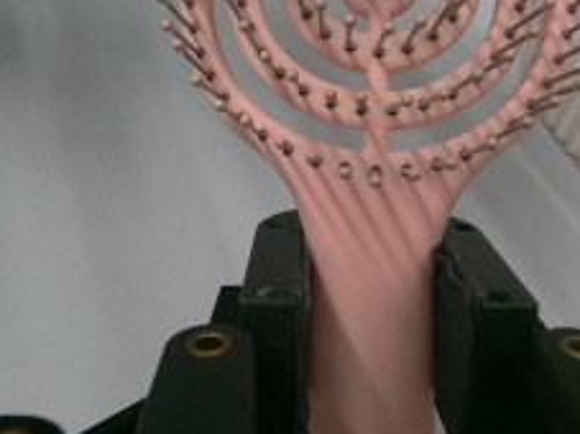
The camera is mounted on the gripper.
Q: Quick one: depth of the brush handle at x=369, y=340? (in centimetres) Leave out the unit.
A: 8.4
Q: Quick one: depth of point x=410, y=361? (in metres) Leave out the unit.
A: 0.084
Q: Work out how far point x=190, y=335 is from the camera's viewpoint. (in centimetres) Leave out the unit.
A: 7.2
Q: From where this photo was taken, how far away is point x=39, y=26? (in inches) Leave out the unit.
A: 9.4
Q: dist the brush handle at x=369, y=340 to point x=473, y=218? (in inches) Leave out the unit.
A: 4.6
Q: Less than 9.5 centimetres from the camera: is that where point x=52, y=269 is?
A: Nope
